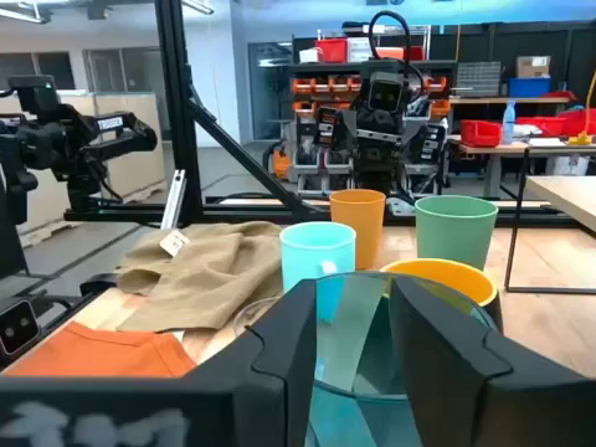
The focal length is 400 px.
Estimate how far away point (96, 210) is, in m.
0.832
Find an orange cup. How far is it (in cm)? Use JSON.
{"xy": [356, 204], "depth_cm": 52.7}
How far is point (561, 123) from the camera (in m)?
2.316
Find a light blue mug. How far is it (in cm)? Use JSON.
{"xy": [316, 253], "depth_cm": 41.5}
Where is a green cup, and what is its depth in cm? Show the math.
Pixel: (453, 237)
Endpoints: (416, 221), (490, 236)
Size in pixels = √((490 − 416)² + (236 − 221)²) = 76 px
Actual size ≈ 7.5 cm
Depth = focal length × actual size / size in pixels = 400 × 7.5 / 76 = 39.5 cm
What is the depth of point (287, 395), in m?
0.060
